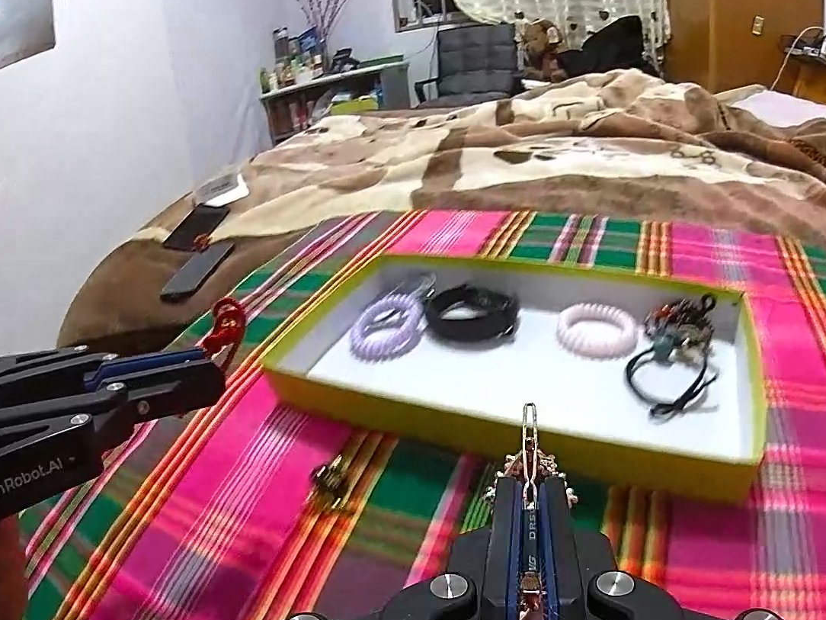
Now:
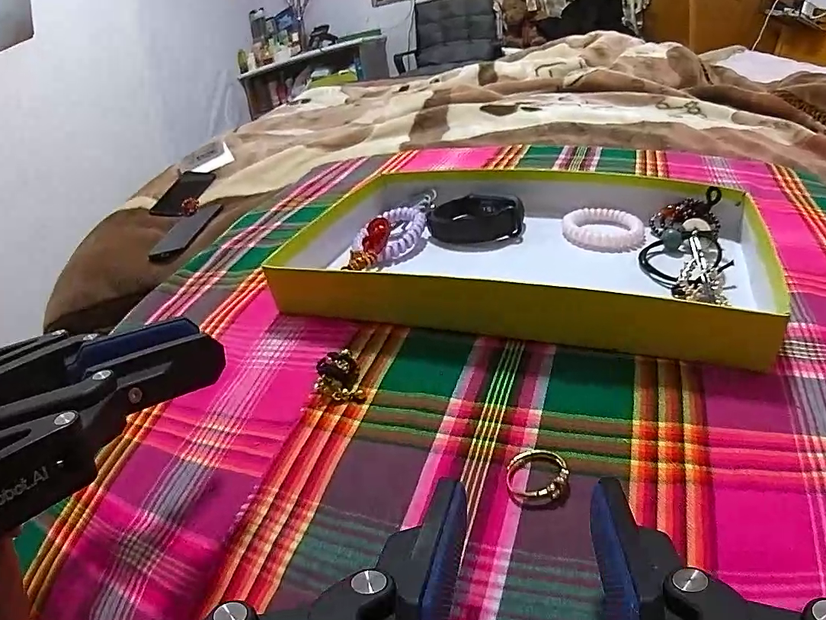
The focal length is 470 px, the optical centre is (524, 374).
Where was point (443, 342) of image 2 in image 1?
[428, 457]
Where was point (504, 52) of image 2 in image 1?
[524, 84]
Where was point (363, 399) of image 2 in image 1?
[352, 511]
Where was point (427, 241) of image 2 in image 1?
[423, 334]
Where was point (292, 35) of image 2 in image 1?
[315, 57]
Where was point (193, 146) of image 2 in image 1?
[209, 172]
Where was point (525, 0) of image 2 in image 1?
[546, 32]
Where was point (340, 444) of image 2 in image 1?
[332, 555]
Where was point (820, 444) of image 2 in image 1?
[776, 583]
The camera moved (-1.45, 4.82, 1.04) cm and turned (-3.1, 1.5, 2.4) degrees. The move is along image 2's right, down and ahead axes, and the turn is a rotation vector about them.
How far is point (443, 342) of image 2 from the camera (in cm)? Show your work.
Same point in image 1: (428, 457)
Lens distortion: small
Corrected for the turn = (428, 457) rotated by (3.1, -1.5, -2.4) degrees = (419, 436)
Disparity in y = 436 − 342 = 94 px
Pixels from centre = 436 − 374 = 62 px
Depth = (focal length × move down − pixels from centre × move ahead) / disparity = (470 × 4.82 − 62 × 1.04) / 94 = (2265.4 − 64.48) / 94 = 2200.92 / 94 = 23.4 cm
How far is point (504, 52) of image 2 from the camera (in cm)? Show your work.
Same point in image 1: (524, 84)
Lens distortion: too large to triangulate
Depth ≈ 198.3 cm
